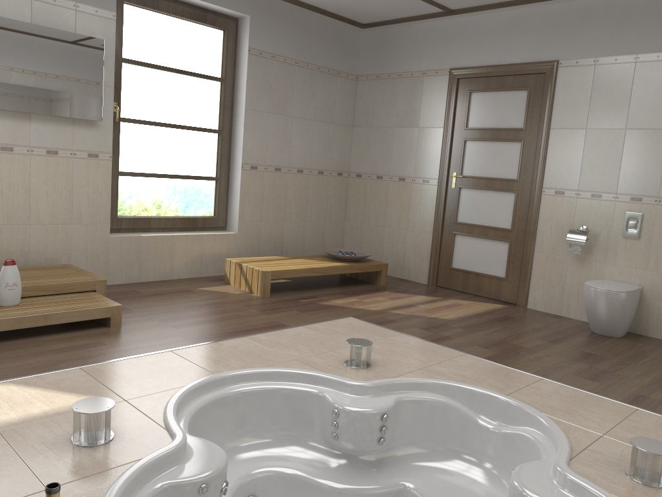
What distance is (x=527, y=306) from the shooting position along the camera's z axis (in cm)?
510

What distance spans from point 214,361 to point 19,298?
1278 mm

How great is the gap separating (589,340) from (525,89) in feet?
7.34

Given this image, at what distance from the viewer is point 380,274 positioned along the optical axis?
18.3ft

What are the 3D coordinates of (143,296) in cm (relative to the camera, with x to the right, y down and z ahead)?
(-144, 37, 442)

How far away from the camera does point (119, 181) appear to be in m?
4.82

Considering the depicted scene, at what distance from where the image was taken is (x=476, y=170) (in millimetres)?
5432

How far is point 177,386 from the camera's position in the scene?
2.72 meters

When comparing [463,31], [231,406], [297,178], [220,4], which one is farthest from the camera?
[297,178]

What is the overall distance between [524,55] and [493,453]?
358 cm

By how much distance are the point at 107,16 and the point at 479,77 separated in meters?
3.24

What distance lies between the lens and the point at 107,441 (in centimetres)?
214

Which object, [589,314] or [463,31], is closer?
[589,314]

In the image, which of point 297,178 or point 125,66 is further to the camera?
point 297,178

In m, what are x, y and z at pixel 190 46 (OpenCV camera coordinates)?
(-1.25, -1.79, 5.09)

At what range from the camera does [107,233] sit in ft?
15.1

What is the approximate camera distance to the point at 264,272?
466cm

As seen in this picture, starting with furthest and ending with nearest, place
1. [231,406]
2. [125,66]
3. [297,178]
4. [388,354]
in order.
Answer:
[297,178]
[125,66]
[388,354]
[231,406]

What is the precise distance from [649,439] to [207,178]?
4.21 metres

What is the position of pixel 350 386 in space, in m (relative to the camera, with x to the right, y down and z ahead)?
(0.10, 0.69, 2.90)

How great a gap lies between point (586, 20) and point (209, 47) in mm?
3235

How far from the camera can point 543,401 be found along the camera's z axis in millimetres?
2901

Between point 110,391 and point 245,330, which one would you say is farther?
point 245,330
